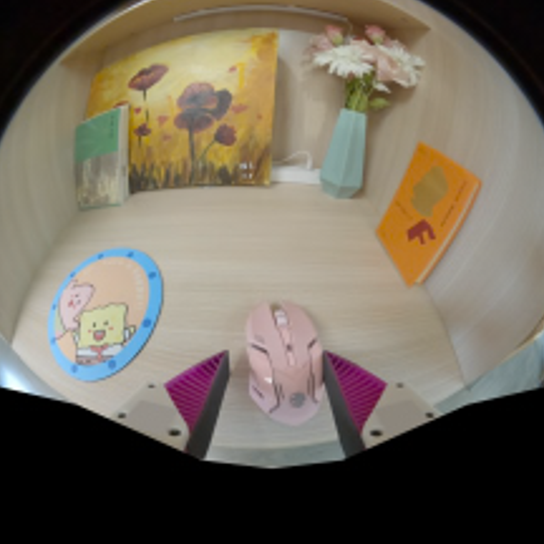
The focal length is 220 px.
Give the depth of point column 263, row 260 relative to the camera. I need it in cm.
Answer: Its depth is about 29.6cm.
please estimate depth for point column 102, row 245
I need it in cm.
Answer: Roughly 29.7cm from the viewpoint.
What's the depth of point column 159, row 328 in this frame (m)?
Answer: Estimated at 0.212m.
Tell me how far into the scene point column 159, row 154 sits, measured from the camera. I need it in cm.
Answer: It's about 38.2cm away.
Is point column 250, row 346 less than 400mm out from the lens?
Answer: Yes
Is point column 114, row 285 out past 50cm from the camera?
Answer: No
